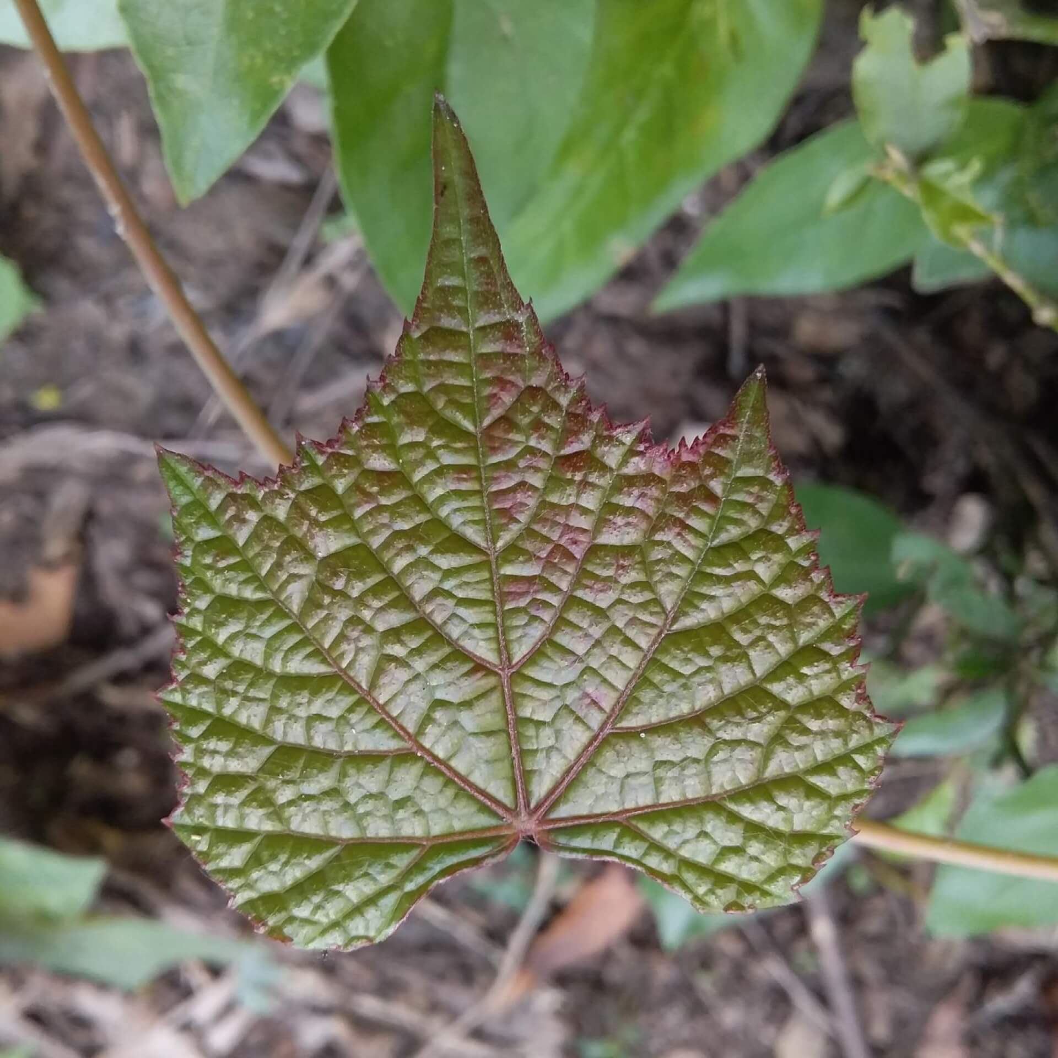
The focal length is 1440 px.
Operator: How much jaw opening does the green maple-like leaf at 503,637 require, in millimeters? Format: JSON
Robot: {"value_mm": 81}
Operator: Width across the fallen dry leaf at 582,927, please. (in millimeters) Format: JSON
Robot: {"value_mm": 12}
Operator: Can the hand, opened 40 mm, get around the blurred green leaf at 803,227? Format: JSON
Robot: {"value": true}
